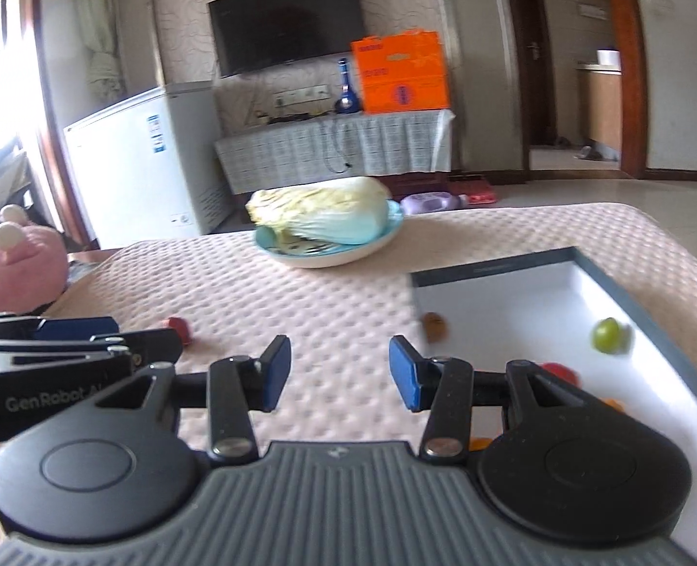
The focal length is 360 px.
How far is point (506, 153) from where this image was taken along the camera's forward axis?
6.318ft

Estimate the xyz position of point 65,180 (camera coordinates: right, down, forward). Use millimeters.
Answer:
(-1823, -618, 1713)

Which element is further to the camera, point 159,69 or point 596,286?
point 159,69

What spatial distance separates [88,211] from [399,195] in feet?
6.229

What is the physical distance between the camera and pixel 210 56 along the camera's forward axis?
1837 mm

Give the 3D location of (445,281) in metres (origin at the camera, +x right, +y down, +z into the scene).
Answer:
(0.086, -0.001, 0.315)

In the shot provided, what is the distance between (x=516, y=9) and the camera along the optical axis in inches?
57.20

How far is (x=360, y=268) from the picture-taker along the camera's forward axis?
0.418 metres

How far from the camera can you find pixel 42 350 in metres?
0.090

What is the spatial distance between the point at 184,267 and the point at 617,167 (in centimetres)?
292.0

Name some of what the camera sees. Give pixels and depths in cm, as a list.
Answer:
- green fruit [606,334]: 22.2 cm
- grey box [511,313]: 29.6 cm

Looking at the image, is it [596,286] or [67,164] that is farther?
[67,164]

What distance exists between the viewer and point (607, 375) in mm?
212

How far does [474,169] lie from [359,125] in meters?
0.828

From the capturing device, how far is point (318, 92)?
191.4 cm

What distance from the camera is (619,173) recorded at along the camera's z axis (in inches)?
78.10

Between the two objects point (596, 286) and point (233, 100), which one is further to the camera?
point (233, 100)

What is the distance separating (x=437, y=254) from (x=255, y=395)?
0.360 meters
